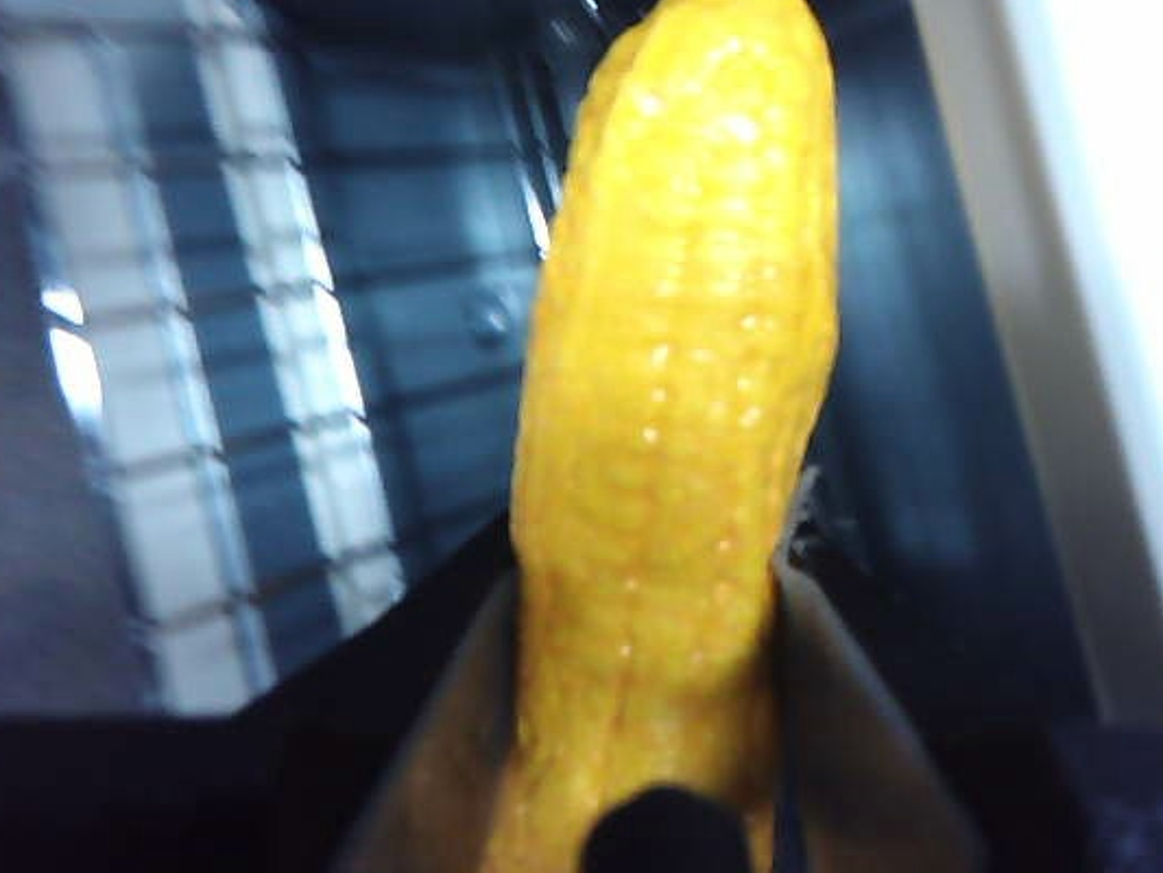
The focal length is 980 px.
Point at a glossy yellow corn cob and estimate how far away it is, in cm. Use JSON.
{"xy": [684, 332], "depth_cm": 9.8}
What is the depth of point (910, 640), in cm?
9.5
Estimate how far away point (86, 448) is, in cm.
20.8
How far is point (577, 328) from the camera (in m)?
0.101
